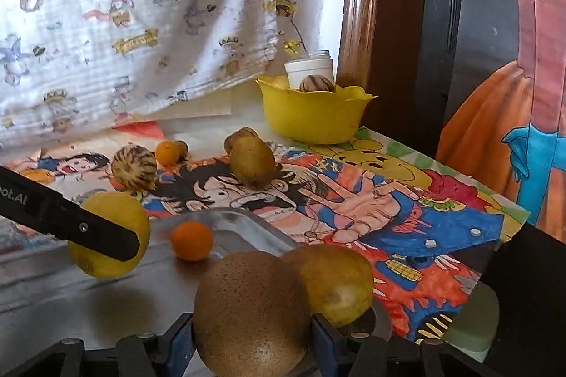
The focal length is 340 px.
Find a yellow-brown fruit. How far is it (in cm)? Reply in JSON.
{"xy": [335, 283], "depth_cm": 18.2}
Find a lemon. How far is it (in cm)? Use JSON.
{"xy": [113, 208], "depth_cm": 19.8}
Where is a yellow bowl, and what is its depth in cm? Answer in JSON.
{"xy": [315, 113], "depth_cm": 50.1}
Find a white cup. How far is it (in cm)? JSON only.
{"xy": [310, 67], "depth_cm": 49.6}
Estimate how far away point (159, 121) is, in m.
0.546
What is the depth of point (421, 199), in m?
0.336
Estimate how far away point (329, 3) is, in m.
0.597
